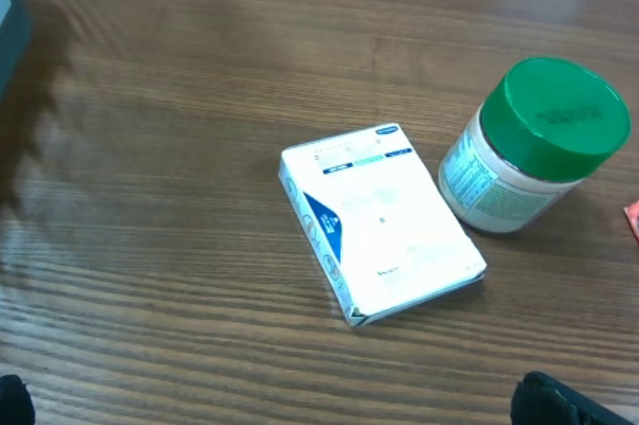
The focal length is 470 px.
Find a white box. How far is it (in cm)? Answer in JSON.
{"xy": [397, 254], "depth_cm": 25.3}
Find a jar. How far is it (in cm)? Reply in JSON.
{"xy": [548, 127], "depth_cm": 22.6}
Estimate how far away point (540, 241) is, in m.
0.29
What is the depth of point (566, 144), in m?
0.22
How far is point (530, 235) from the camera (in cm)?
29.7
